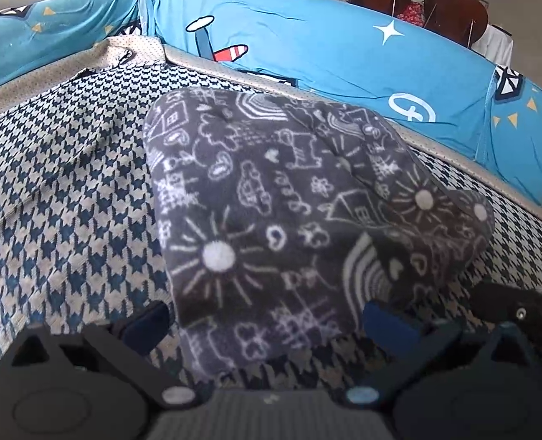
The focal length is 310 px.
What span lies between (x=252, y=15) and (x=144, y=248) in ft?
1.541

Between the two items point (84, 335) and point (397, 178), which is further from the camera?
point (397, 178)

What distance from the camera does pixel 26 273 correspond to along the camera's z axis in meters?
0.189

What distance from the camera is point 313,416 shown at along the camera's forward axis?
0.171 feet

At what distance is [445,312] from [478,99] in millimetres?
345

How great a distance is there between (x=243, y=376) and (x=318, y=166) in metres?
0.149

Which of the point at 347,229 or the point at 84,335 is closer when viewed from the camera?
the point at 84,335

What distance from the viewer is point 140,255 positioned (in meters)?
0.226

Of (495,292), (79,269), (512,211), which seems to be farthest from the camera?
(512,211)

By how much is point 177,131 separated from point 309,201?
10.3 centimetres

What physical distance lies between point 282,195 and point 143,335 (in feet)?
0.395

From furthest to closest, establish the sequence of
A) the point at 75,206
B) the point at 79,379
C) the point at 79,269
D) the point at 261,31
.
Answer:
the point at 261,31, the point at 75,206, the point at 79,269, the point at 79,379

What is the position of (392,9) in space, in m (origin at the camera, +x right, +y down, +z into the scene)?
(0.663, -1.159, 1.327)

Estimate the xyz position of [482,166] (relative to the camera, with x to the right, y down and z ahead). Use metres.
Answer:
(0.332, -0.087, 0.402)

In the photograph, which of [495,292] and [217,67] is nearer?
[495,292]

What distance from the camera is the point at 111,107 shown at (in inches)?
14.60

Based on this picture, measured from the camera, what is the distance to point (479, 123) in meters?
0.385

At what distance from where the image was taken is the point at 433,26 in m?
1.289

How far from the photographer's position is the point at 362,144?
0.858 ft

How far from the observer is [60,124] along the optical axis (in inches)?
12.81

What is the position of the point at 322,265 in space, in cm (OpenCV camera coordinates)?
(2.9, 2.5, 17.2)

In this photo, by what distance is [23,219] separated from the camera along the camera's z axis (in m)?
0.220

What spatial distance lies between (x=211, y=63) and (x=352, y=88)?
0.256 metres
